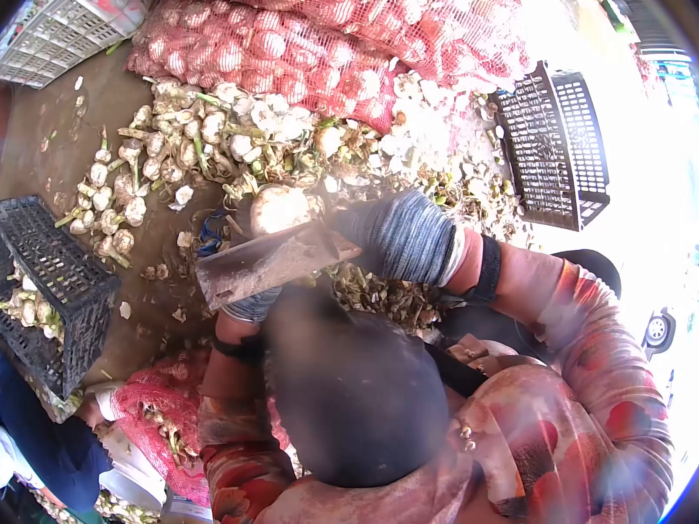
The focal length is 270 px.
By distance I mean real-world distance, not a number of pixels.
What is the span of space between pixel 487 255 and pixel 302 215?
0.191m

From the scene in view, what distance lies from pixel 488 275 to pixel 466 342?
0.150 meters

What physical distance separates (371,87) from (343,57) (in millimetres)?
72

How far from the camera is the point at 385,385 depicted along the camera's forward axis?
14.9cm

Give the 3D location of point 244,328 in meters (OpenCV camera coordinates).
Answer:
(-0.115, 0.073, 0.273)

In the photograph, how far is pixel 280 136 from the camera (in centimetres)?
41.0

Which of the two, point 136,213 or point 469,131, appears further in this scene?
point 469,131

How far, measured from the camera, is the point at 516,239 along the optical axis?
2.220ft

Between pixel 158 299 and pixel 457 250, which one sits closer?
pixel 457 250

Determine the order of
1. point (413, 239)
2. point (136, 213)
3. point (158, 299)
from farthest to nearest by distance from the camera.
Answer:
point (158, 299)
point (136, 213)
point (413, 239)

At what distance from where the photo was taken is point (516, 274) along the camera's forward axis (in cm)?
23.1

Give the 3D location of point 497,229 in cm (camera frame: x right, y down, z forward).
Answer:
(39.6, -8.8, 63.8)

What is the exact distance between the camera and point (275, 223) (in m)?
0.259

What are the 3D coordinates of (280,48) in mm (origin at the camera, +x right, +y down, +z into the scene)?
(-99, -322, 299)

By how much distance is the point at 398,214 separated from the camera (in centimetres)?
24.0

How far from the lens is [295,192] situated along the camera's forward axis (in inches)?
10.61

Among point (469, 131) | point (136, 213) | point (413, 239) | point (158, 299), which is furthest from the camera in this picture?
point (469, 131)

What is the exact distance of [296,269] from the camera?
0.244 metres

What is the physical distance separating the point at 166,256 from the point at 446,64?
63.8cm

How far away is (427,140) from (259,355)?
1.665ft

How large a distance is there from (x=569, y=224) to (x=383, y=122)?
1.700ft

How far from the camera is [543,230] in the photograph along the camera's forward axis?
0.762 m

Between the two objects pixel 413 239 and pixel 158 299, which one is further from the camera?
pixel 158 299
